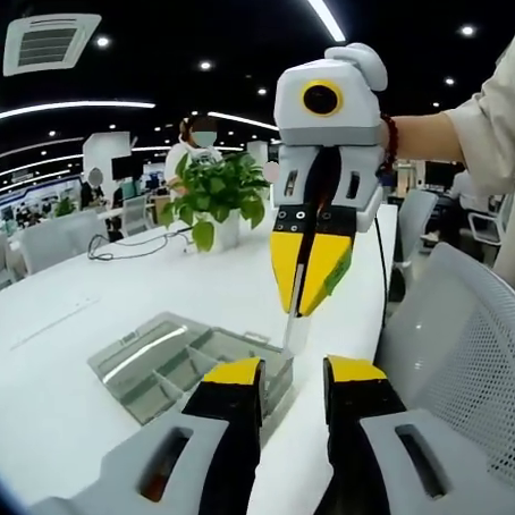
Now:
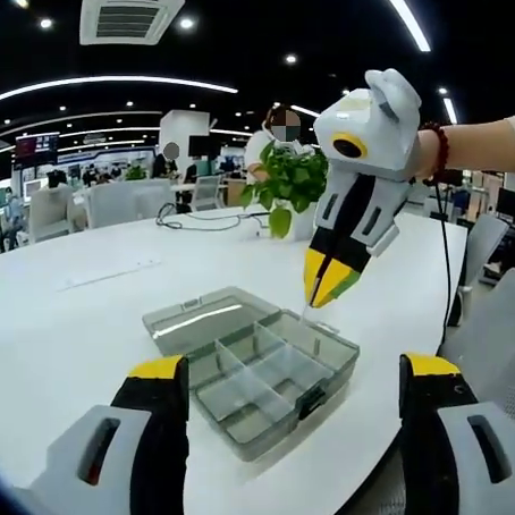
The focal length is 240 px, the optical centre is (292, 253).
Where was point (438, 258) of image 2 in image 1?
[370, 238]
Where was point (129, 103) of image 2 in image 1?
[52, 133]
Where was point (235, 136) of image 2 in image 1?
[156, 152]
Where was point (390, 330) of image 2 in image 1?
[326, 325]
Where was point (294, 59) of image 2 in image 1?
[208, 65]
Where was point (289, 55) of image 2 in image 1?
[204, 61]
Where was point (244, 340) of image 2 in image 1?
[181, 366]
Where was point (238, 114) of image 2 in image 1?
[157, 128]
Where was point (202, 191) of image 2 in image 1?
[130, 214]
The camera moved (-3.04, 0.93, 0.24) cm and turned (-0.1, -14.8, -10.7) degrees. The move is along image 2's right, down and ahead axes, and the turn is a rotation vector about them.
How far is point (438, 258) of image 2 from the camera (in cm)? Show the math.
In image 1: (370, 238)
Lens distortion: too large to triangulate
Estimated depth ≈ 69.9 cm
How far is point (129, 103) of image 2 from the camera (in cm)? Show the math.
In image 1: (52, 133)
Lens distortion: too large to triangulate
Estimated depth ≈ 366.7 cm
